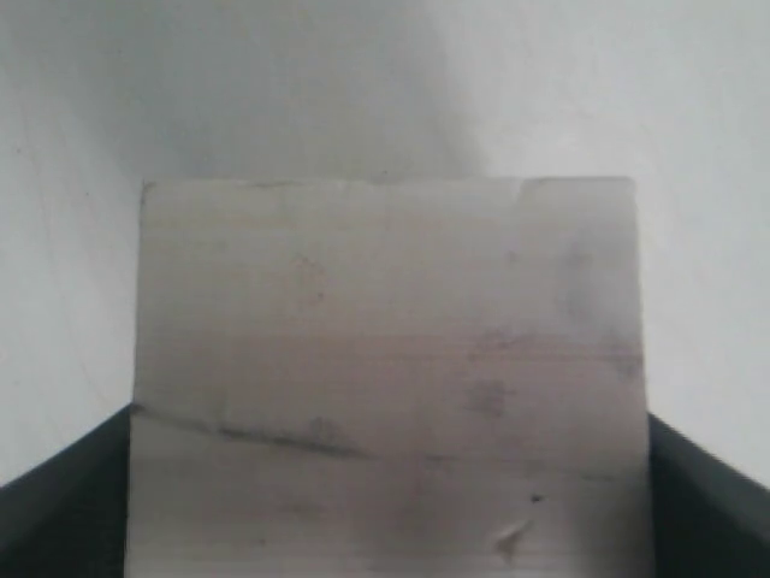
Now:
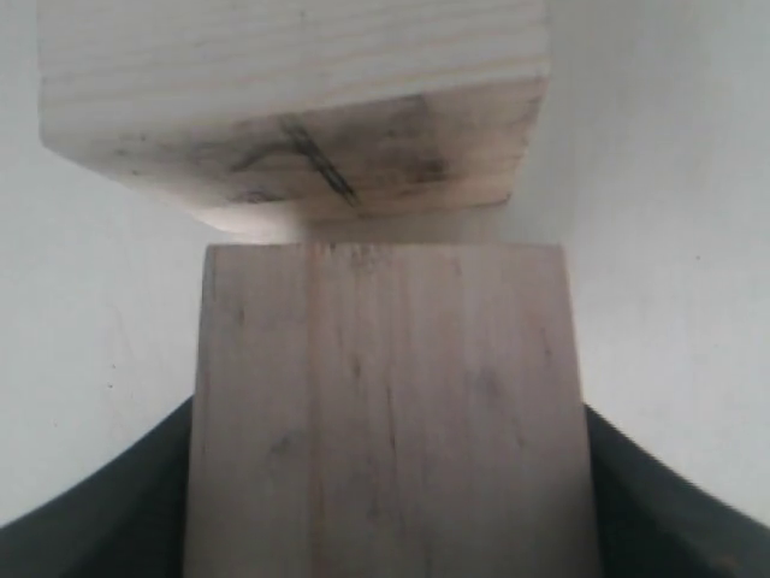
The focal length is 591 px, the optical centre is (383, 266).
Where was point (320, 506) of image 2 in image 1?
on the gripper
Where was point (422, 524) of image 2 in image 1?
on the gripper
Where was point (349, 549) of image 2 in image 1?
on the gripper
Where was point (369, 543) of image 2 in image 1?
on the gripper
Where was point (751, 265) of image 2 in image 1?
out of view
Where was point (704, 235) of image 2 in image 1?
out of view
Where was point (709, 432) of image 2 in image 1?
out of view
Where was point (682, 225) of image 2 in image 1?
out of view
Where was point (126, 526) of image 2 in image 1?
on the gripper
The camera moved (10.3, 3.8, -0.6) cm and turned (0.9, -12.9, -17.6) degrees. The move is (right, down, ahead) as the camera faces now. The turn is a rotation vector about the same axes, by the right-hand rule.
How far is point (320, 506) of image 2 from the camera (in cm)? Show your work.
In image 1: it moves with the camera, so can't triangulate
Estimated depth ≈ 7.5 cm
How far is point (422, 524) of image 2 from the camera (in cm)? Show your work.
In image 1: it moves with the camera, so can't triangulate
Estimated depth ≈ 7.2 cm
